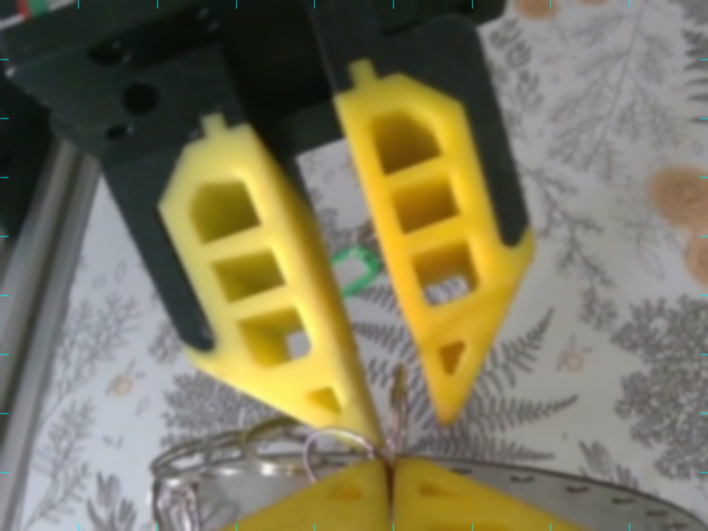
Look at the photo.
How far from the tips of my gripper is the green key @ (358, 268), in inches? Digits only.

8.0

